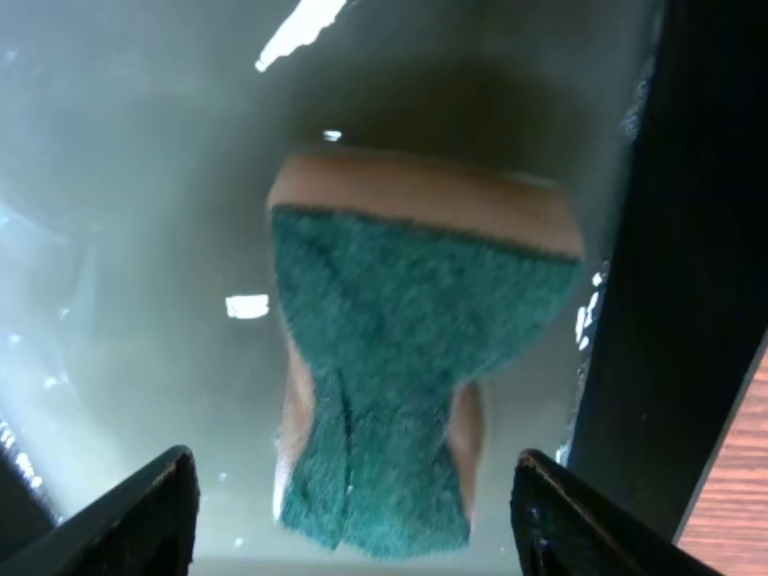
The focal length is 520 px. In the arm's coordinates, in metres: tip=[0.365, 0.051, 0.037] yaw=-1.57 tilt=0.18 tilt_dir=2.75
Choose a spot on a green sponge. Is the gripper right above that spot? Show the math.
Green sponge: pixel (418, 303)
Spot straight below the gripper: (355, 427)
Gap right in the picture ≈ 0.010 m
Gap up in the picture ≈ 0.031 m
Picture right, in the arm's axes = (cos(yaw), sin(yaw)) = (cos(-1.57), sin(-1.57)) = (0.001, -1.000)
Picture up, in the arm's axes = (-sin(yaw), cos(yaw)) = (1.000, 0.001)
Move = gap right * picture right + gap up * picture up = 0.010 * (0.001, -1.000) + 0.031 * (1.000, 0.001) = (0.031, -0.010) m
Target = tip + move = (0.365, 0.051) + (0.031, -0.010) = (0.396, 0.041) m
Distance to move = sqrt(0.031^2 + (-0.010)^2) = 0.033 m
Lined up (within 0.02 m)? 0.033 >= 0.02, so no
